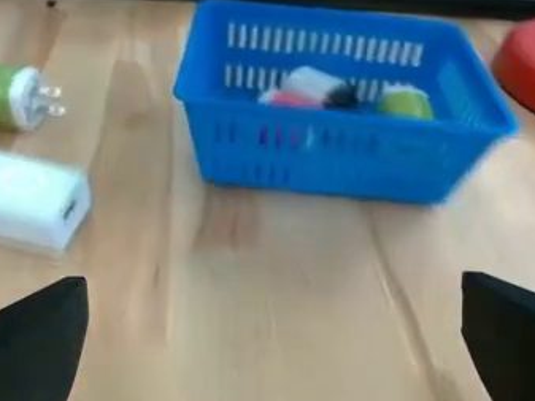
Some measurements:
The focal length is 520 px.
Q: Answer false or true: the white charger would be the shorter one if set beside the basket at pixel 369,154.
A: True
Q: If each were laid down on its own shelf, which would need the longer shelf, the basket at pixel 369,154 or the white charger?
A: The basket
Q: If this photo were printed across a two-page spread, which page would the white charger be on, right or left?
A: Left
